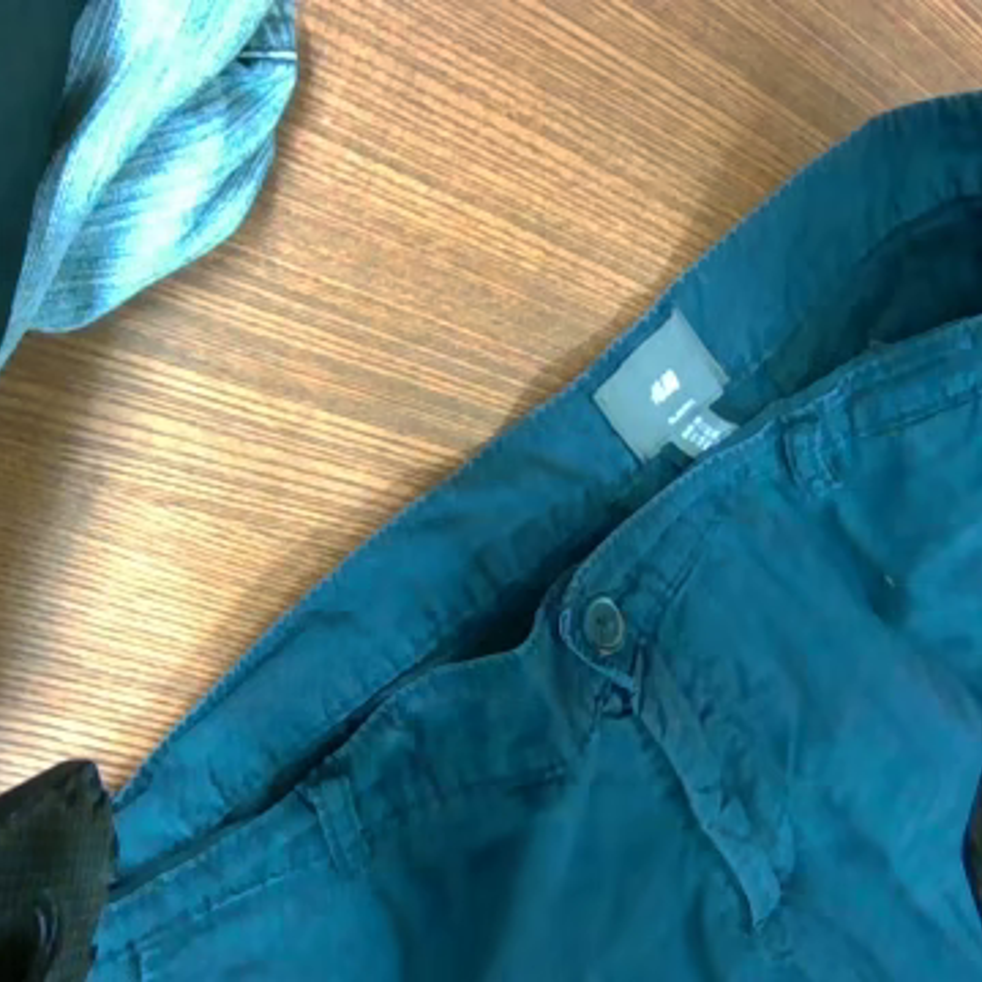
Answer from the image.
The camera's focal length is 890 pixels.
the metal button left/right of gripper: right
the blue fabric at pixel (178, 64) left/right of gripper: left
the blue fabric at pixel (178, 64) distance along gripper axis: 122 mm
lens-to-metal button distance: 236 mm
